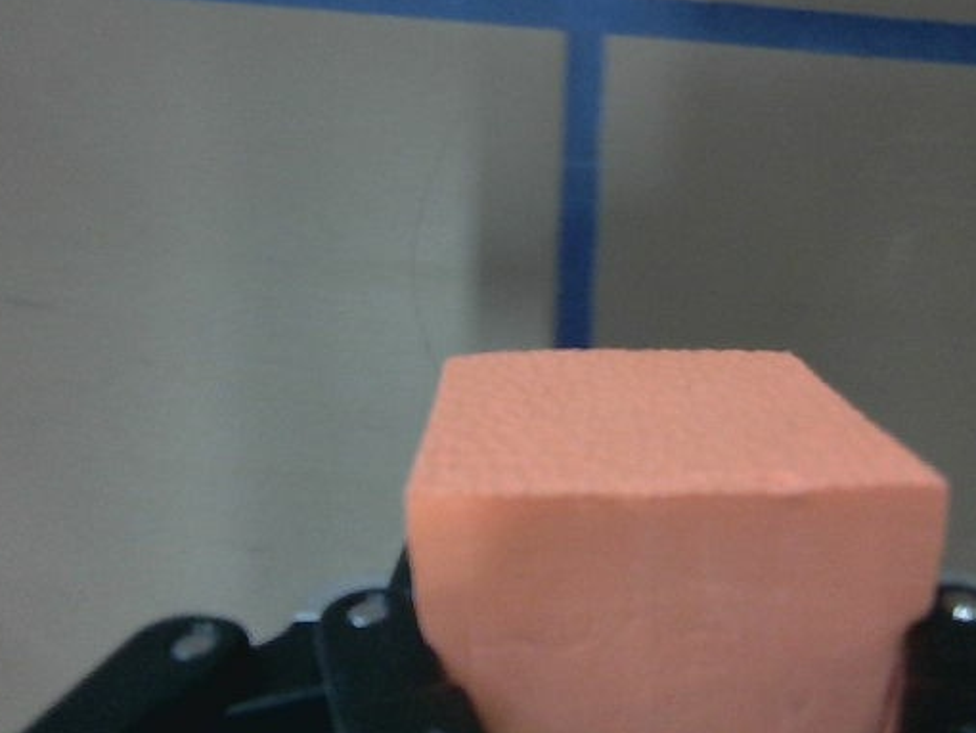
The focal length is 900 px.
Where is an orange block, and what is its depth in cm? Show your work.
Pixel: (674, 554)
Endpoints: (410, 557), (938, 557)
Span in the image = 938 − 410 = 528 px
Real span ≈ 5.8 cm
Distance from the camera = focal length × real span ÷ span in the image = 900 × 5.8 ÷ 528 = 9.9 cm
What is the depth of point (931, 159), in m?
0.234
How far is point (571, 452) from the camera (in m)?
0.102
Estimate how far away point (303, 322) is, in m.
0.242
